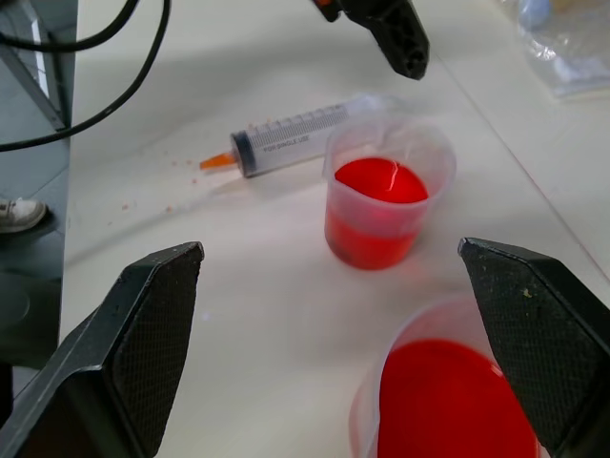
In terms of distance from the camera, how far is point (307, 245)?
0.289m

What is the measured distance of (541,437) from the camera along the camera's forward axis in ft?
0.228

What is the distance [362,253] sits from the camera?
0.847ft

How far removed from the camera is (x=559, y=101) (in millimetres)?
408

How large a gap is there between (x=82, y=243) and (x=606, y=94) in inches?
21.51

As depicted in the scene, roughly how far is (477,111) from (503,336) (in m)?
0.367

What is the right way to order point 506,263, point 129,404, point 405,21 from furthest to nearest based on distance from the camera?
point 405,21, point 506,263, point 129,404

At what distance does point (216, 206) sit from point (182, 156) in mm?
62

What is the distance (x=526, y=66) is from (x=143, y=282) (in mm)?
510

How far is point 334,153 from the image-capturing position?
24.1 cm

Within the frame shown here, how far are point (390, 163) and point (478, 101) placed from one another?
0.675ft

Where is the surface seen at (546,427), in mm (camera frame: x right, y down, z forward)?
(46, 37, 68)

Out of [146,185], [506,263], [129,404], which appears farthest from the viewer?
[146,185]

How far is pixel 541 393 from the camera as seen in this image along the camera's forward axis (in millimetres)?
70

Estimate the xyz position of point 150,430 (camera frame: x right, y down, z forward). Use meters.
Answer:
(-0.026, 0.036, 0.066)

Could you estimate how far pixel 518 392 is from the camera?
7.6cm

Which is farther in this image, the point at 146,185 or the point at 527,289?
the point at 146,185

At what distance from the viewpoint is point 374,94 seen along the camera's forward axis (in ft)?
1.258

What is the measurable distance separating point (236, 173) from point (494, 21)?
40.8 cm

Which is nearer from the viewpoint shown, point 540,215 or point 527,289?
point 527,289

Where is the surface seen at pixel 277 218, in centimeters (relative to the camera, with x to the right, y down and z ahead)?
(-1.6, -0.6, 30.1)

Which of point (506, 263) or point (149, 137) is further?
point (149, 137)

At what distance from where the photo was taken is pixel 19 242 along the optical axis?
1057mm
